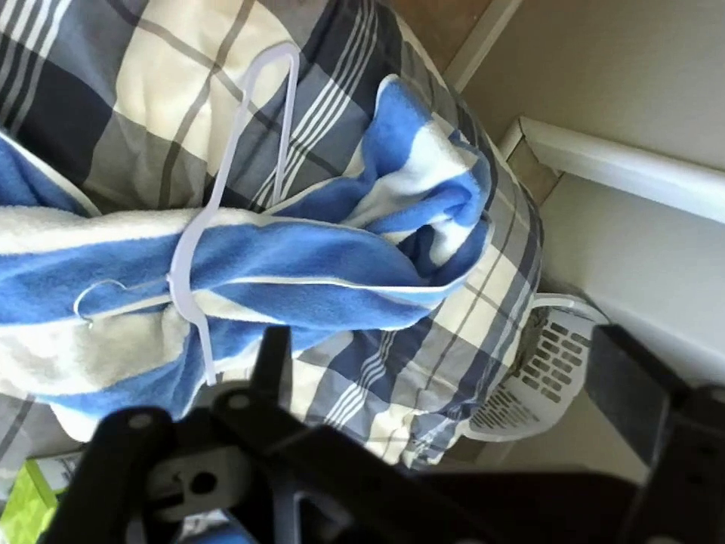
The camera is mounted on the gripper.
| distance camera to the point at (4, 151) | 40 centimeters |
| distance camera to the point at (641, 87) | 124 centimeters |
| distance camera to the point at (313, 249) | 60 centimeters |
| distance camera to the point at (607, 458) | 187 centimeters |
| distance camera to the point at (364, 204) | 68 centimeters |
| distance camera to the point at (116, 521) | 8 centimeters |
